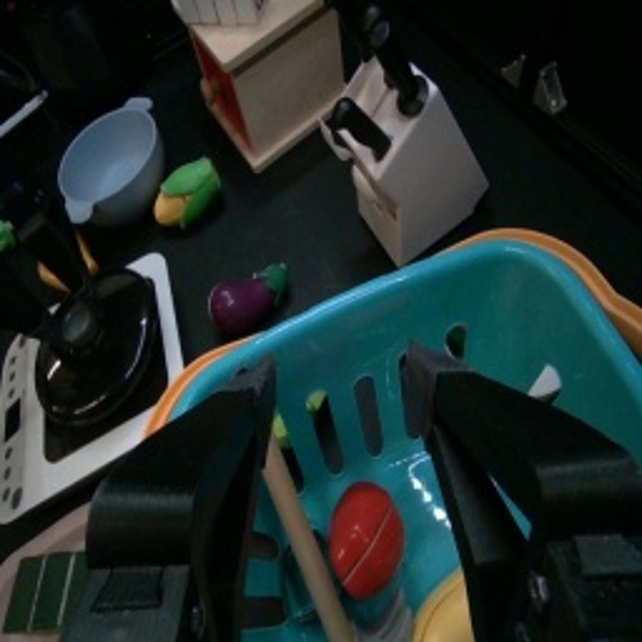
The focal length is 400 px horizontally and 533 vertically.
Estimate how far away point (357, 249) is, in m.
0.425
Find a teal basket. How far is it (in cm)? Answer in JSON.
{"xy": [485, 292], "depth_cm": 25.0}
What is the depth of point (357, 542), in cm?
23.7
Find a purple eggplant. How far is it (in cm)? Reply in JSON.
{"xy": [239, 307], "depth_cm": 37.6}
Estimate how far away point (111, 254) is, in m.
0.484
